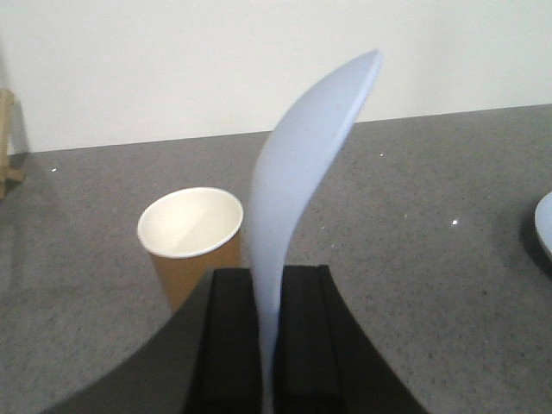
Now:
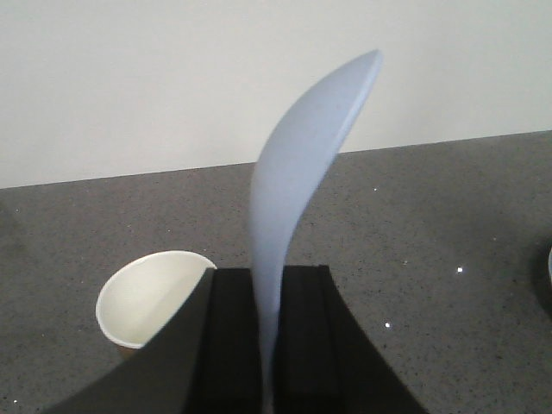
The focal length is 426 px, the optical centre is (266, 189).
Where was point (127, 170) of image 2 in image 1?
[151, 136]
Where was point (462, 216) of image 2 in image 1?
[461, 178]
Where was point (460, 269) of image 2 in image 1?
[455, 221]
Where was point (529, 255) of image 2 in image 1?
[519, 211]
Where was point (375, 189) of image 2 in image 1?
[381, 154]
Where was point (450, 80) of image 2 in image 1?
[455, 54]
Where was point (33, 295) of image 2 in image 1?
[73, 239]
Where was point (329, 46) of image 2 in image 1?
[341, 19]
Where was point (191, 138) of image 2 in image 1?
[210, 107]
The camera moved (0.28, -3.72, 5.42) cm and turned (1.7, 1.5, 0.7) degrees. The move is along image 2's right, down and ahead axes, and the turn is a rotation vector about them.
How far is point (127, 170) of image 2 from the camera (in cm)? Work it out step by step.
In image 1: (151, 136)
Lens distortion: small
With the camera's turn undone = (151, 136) rotated by (-1.7, -1.5, -0.7) degrees = (139, 150)
Shift in y = 150 - 170 = -20 px
Pixels from centre = 150 - 189 = -39 px
Depth = (focal length × move down - pixels from centre × move ahead) / shift = (426 × (-3.72) - (-39) × 5.42) / (-20) = (-1584.72 - (-211.38)) / (-20) = -1373.34 / (-20) = 68.7 cm
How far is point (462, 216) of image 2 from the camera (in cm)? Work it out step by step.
In image 1: (461, 178)
Lens distortion: small
With the camera's turn undone = (461, 178) rotated by (-1.7, -1.5, -0.7) degrees = (448, 188)
Shift in y = 188 - 216 = -28 px
Pixels from centre = 188 - 189 = -1 px
Depth = (focal length × move down - pixels from centre × move ahead) / shift = (426 × (-3.72) - (-1) × 5.42) / (-28) = (-1584.72 - (-5.42)) / (-28) = -1579.3 / (-28) = 56.4 cm
